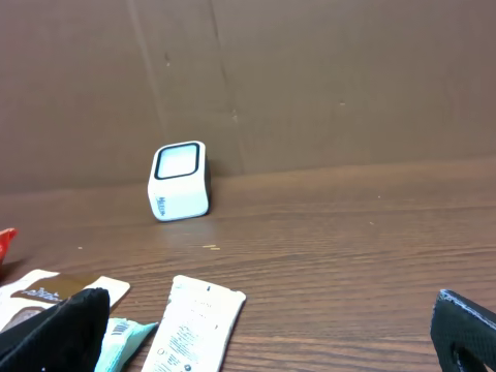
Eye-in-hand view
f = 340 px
Sorting objects by depth in ascending order, with depth measured from the camera, which comes last, the white barcode scanner @ (x=178, y=181) or the white tube @ (x=193, y=322)?
Answer:
the white barcode scanner
If the photo is trimmed a little at a time from the top, which of the white tube @ (x=193, y=322) or the white barcode scanner @ (x=178, y=181) gets cut off first?
Answer:
the white barcode scanner
